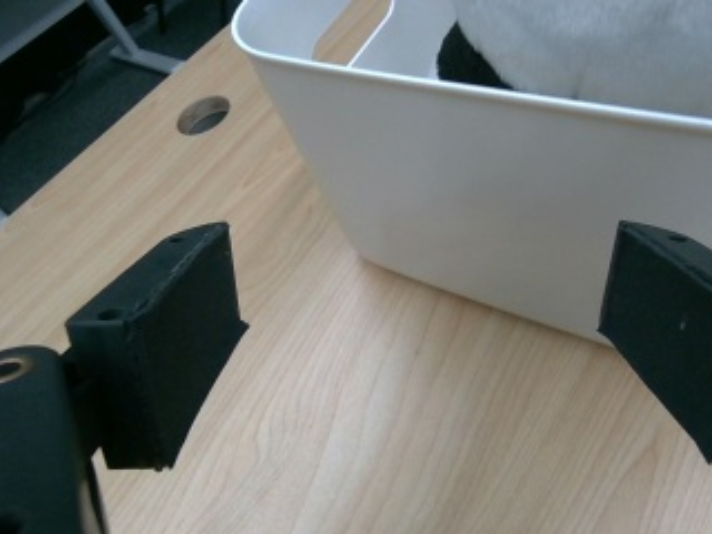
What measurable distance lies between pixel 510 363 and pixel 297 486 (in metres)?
0.118

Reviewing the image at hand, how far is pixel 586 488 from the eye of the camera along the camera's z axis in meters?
0.195

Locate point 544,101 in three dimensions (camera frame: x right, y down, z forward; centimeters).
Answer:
(4.8, -4.2, 11.9)

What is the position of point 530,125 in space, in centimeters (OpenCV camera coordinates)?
(4.8, -3.9, 13.0)

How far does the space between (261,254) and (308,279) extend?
0.042 m

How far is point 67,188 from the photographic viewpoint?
424 millimetres

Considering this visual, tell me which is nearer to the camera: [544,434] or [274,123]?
[544,434]

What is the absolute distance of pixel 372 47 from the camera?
0.878 feet

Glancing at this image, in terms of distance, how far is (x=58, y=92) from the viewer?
202.9 centimetres

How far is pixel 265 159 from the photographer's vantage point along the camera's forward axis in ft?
1.220

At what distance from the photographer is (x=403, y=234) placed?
22.5cm

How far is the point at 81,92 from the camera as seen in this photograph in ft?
6.491

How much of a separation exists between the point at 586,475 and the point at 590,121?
15.4 cm

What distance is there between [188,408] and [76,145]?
1.987 m

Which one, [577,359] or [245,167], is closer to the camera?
[577,359]

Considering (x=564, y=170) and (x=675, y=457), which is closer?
(x=564, y=170)

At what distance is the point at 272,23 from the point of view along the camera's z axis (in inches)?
8.05

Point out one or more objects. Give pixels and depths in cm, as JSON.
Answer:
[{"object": "plush", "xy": [657, 50], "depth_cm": 11.7}]
